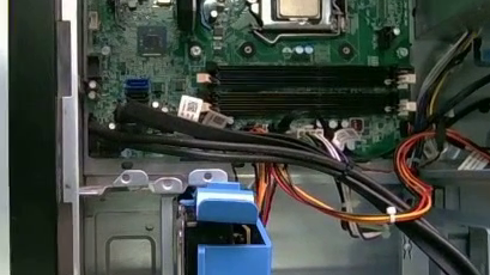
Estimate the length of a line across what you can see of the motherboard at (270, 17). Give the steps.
Actual span ≈ 24.5 cm
Edge pixels: (86, 17), (409, 17)
Apparent span = 409 - 86 = 323 px
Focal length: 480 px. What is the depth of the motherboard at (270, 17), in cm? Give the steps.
Distance = focal length * actual span / apparent span = 480 * 24.5 / 323 = 36.4 cm
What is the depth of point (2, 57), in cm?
36.3
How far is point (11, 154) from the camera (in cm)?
19.0
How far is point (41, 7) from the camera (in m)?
0.19
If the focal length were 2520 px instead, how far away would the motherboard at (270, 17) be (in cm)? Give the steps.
Distance = focal length * actual span / apparent span = 2520 * 24.5 / 323 = 191.1 cm
